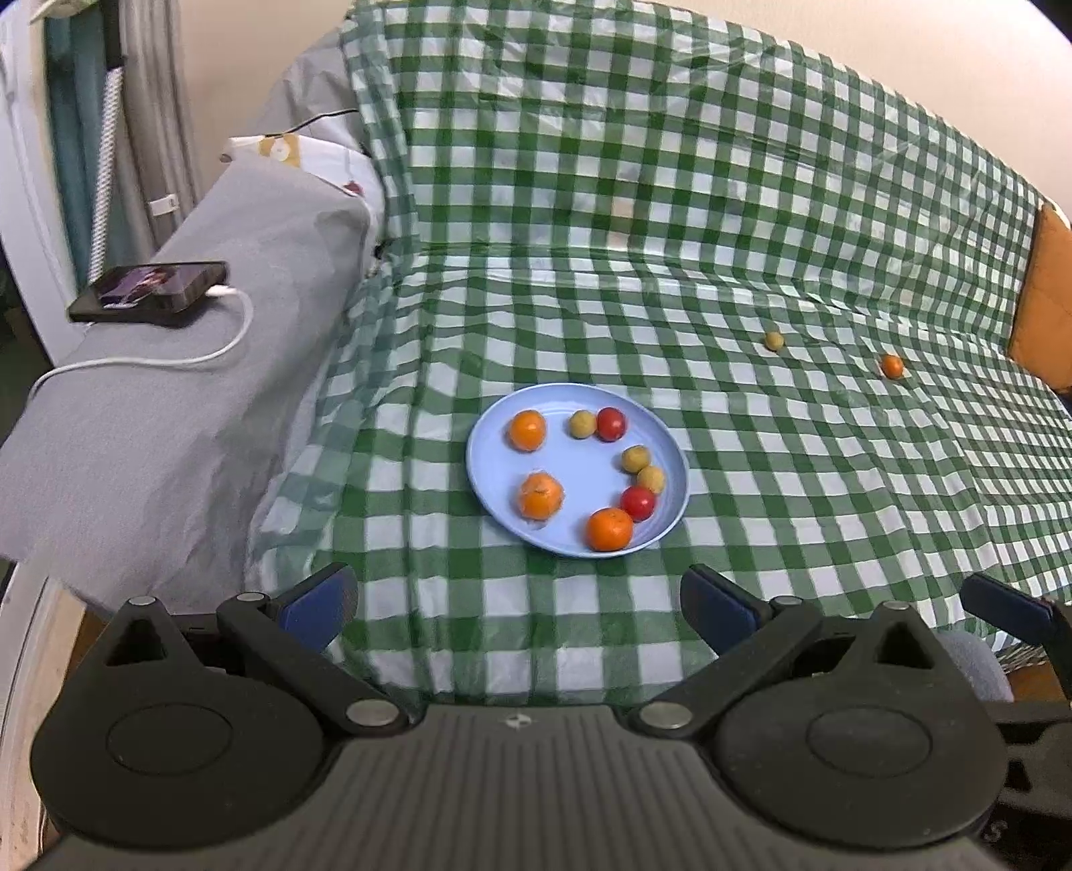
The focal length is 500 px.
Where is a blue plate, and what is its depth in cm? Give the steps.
Pixel: (586, 467)
Opposite edges: (467, 471), (687, 471)
Span in the image = 687 - 467 = 220 px
Actual span ~ 19.7 cm
Distance from the camera = focal length * actual span / span in the image = 500 * 19.7 / 220 = 44.8 cm
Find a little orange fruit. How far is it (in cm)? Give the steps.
Pixel: (526, 427)
Opposite edges: (522, 451), (532, 410)
Span in the image = sqrt((532 - 522)**2 + (451 - 410)**2) = 42 px
Actual span ~ 3.8 cm
Distance from the camera = focal length * actual span / span in the image = 500 * 3.8 / 42 = 45.2 cm
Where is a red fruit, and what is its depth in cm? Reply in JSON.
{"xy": [638, 500], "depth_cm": 40.7}
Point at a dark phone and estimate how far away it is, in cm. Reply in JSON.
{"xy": [165, 295], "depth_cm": 29.6}
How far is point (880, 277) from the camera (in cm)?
70.8
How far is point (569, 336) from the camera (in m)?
0.59
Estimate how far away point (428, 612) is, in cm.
34.1
